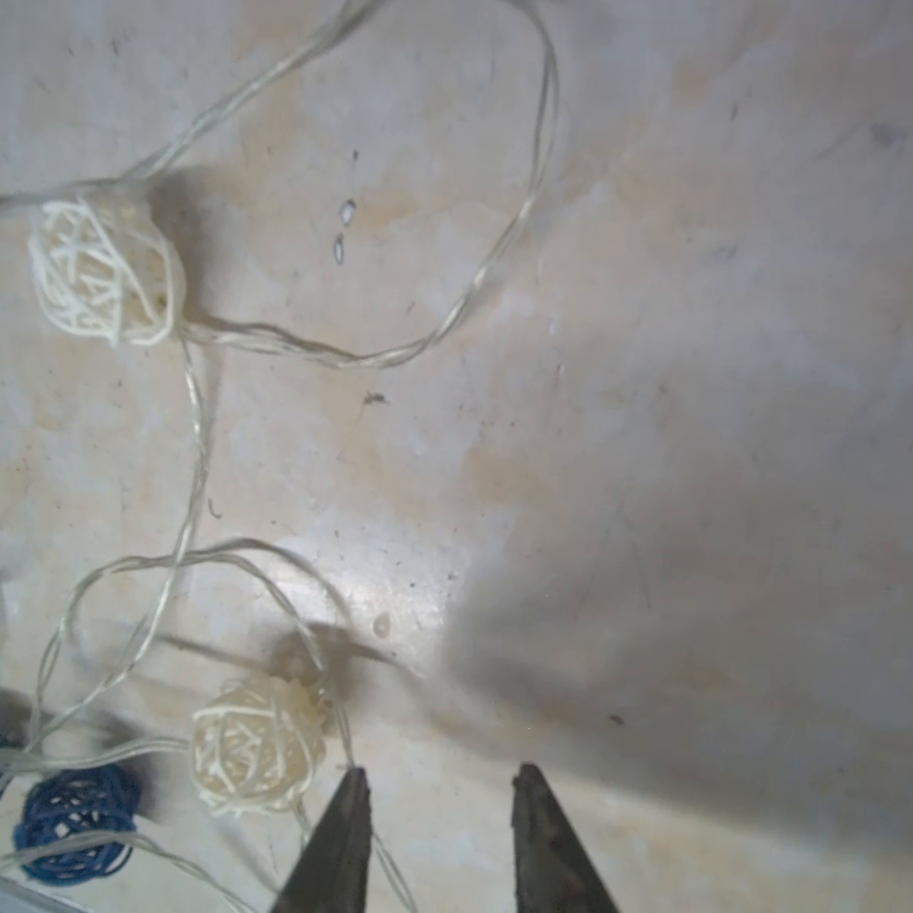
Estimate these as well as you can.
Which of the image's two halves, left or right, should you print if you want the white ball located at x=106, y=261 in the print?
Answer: left
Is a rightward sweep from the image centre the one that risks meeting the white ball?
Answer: no
